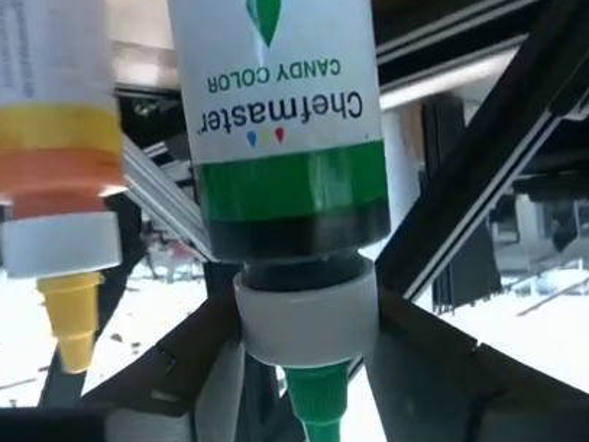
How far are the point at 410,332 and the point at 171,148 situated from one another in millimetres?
257

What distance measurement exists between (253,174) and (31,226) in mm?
63

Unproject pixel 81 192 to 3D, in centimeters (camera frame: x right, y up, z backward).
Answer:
(-5.1, 0.7, -11.1)

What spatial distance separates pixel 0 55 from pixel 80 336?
0.228ft

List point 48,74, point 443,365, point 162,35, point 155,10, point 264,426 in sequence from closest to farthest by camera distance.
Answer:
point 443,365, point 48,74, point 155,10, point 162,35, point 264,426

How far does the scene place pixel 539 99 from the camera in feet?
0.53

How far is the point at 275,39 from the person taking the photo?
7.5cm

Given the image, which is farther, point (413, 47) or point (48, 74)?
point (413, 47)

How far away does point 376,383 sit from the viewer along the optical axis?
10.0 centimetres

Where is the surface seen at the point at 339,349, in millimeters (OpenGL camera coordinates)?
(8, -24, -87)

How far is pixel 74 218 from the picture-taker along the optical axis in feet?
0.36

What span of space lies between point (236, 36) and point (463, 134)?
128 mm

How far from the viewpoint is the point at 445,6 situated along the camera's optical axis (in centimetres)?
18.3

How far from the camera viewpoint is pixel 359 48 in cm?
8.1

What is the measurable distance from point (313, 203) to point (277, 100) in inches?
0.70

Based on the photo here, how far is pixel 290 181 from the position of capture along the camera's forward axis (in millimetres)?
79

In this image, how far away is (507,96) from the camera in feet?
0.55

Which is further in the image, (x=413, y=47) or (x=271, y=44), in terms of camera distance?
(x=413, y=47)

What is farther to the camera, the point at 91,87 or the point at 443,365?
the point at 91,87

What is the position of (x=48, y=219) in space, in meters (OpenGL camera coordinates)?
(-0.058, 0.000, -0.108)

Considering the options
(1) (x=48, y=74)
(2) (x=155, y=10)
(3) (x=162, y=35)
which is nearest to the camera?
(1) (x=48, y=74)

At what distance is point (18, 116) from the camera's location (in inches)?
4.06

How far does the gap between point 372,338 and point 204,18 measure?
0.214 feet
